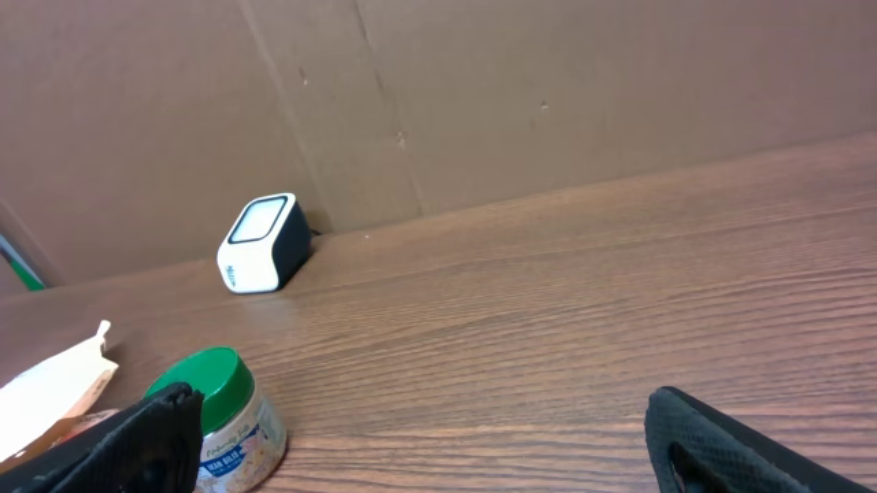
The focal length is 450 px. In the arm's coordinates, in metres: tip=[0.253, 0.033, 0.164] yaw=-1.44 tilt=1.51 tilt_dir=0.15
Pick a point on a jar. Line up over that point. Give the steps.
Jar: at (241, 425)
Where the gripper would land: below the image
Offset right in the image ≈ -0.167 m
Offset up in the image ≈ 0.129 m
Image right, in the arm's axes = (cos(yaw), sin(yaw)) = (cos(-1.44), sin(-1.44)) = (0.130, -0.991)
Image up, in the arm's axes = (-sin(yaw), cos(yaw)) = (0.991, 0.130)
Move = offset right × image right + offset up × image up = -0.167 × (0.130, -0.991) + 0.129 × (0.991, 0.130) = (0.106, 0.182) m
New position = tip + move = (0.253, 0.033) + (0.106, 0.182) = (0.359, 0.215) m
Length of the move = √(0.106² + 0.182²) = 0.211 m
Already lined up (within 0.02 m)? 0.211 ≥ 0.02, so no
